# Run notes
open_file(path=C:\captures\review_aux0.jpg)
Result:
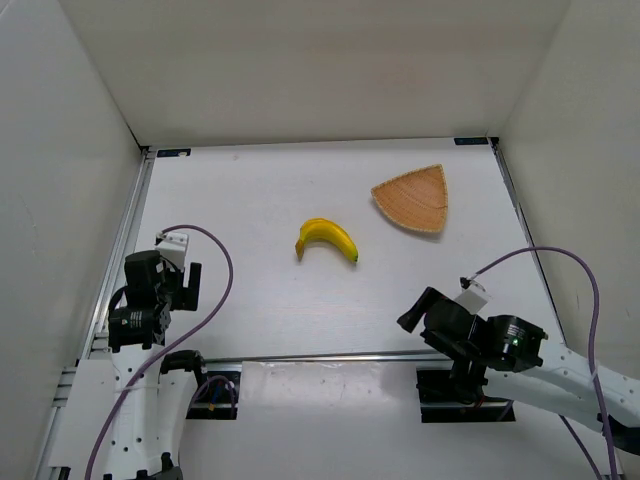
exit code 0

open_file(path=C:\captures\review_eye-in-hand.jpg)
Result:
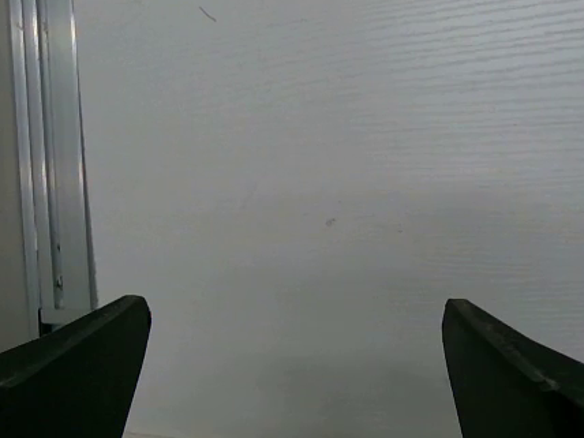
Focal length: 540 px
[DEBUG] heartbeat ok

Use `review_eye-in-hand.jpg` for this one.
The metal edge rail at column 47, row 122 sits 361 millimetres from the camera.
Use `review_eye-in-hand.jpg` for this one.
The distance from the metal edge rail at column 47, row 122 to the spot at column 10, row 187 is 57 millimetres.
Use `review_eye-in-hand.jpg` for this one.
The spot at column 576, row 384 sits 81 millimetres from the camera.
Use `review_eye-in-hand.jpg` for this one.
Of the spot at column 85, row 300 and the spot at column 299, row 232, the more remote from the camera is the spot at column 85, row 300.
